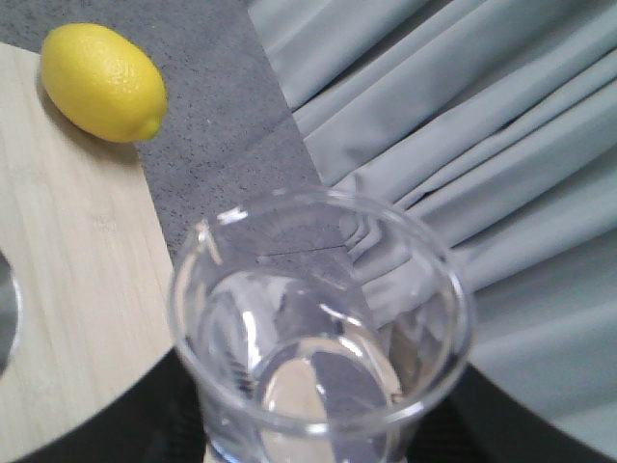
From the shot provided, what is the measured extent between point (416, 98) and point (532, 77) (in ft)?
0.438

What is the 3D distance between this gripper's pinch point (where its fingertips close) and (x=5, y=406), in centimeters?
18.5

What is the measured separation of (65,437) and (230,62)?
583 millimetres

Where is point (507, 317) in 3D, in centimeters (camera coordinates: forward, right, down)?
(54.7, 22.5, 11.1)

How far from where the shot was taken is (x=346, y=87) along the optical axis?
2.075ft

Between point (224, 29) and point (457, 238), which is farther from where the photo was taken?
point (224, 29)

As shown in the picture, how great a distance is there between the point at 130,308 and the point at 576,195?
0.463 m

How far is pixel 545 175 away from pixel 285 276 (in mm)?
496

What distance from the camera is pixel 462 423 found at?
73 mm

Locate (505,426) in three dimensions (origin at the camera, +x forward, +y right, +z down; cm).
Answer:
(7.1, 2.9, 3.1)

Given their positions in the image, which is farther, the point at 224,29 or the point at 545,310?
the point at 224,29

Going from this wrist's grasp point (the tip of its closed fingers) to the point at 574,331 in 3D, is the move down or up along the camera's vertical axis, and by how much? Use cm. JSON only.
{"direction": "down", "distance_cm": 8.2}

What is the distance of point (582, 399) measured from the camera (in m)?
0.514

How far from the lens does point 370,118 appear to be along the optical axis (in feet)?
2.010

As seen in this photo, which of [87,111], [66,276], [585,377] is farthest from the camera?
[585,377]

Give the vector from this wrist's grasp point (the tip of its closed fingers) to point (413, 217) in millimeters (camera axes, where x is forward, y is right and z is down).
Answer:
(409, 112, -36)

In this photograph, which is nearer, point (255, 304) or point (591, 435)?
point (255, 304)

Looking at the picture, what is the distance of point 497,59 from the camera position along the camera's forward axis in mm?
557

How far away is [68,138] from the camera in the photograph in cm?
31.9

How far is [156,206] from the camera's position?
14.98 inches

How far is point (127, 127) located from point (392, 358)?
10.20 inches

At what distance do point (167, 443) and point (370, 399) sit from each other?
0.111ft

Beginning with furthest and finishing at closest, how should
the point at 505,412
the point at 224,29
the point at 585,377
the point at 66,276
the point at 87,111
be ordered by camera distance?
1. the point at 224,29
2. the point at 585,377
3. the point at 87,111
4. the point at 66,276
5. the point at 505,412

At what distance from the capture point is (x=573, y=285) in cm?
51.6

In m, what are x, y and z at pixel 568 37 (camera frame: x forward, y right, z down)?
(0.511, 0.275, -0.197)

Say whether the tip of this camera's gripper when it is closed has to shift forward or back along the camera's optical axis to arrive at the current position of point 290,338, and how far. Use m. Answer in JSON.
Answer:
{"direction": "back", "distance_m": 0.029}

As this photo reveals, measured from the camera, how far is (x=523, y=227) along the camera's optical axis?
535 mm
